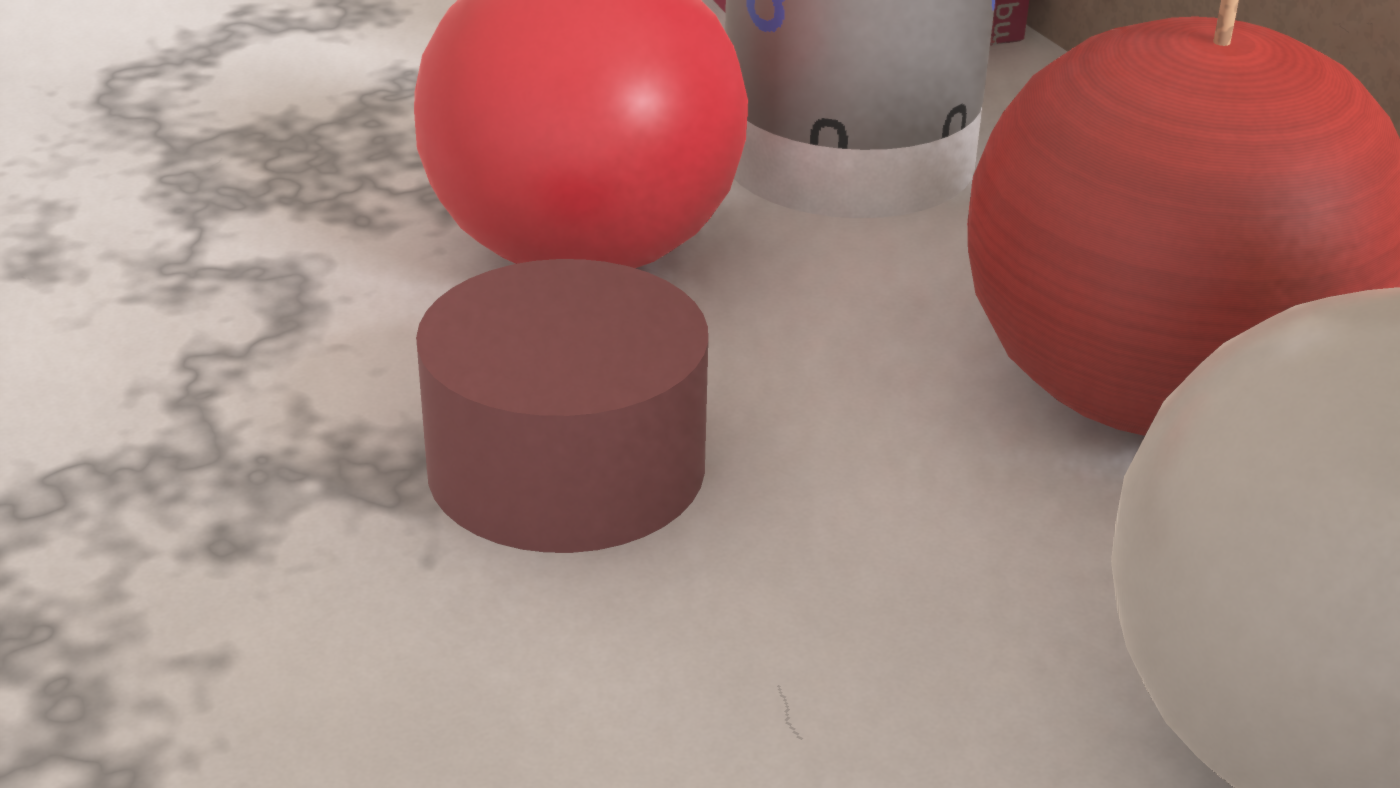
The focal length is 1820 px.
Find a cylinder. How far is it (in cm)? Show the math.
Pixel: (564, 404)
Opposite edges: (422, 406), (706, 406)
Span in pixels = 706 - 422 = 284 px
Physical span ≈ 4.2 cm
Depth = focal length * physical span / span in pixels = 1820 * 4.2 / 284 = 26.9 cm
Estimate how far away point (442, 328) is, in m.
0.276
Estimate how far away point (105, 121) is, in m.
0.387
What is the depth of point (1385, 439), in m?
0.193
